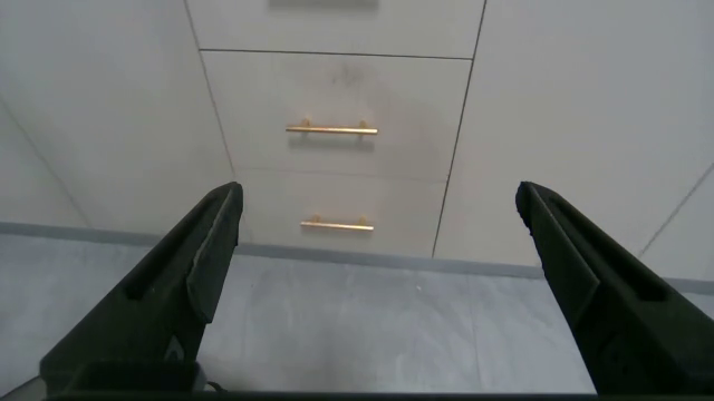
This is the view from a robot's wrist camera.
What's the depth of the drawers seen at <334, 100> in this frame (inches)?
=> 23.1 inches
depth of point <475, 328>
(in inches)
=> 32.0 inches
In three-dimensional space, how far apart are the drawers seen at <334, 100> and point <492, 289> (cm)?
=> 59.2 centimeters
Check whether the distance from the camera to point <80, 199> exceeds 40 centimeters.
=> yes
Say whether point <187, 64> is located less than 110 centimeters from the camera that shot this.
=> yes
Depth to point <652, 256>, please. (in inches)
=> 31.2 inches
